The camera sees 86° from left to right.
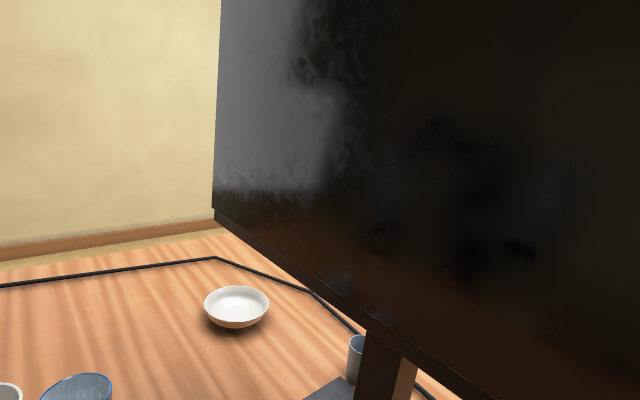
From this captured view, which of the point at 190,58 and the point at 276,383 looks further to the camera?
the point at 190,58

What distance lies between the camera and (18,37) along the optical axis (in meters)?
2.117

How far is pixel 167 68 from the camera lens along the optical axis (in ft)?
8.947

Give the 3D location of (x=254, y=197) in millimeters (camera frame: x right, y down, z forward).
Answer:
(-111, -4, 583)

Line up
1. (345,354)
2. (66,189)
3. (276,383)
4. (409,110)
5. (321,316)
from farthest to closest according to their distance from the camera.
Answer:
(66,189) → (321,316) → (345,354) → (276,383) → (409,110)

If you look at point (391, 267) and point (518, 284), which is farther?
point (391, 267)

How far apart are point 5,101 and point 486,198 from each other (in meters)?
2.892

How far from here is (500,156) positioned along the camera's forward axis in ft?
0.953

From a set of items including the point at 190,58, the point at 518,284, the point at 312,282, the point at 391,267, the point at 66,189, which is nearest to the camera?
the point at 518,284

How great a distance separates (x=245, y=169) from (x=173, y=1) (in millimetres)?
2687

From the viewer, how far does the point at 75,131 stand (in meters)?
2.446

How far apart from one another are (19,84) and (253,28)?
248.4cm

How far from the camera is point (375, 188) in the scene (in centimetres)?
39.1

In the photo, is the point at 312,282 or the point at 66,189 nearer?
the point at 312,282

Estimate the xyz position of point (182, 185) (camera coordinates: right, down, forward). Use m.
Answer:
(-1.237, -0.130, 3.086)

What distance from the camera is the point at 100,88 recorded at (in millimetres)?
2471

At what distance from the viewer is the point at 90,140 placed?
8.272 ft

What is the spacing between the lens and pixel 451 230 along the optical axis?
329 mm

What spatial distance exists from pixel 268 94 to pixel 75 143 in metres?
2.577

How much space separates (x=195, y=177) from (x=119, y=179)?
618 mm

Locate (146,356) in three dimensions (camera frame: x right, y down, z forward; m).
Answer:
(-0.385, 0.347, 0.760)

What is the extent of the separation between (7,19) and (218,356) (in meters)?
2.535

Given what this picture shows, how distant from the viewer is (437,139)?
331mm
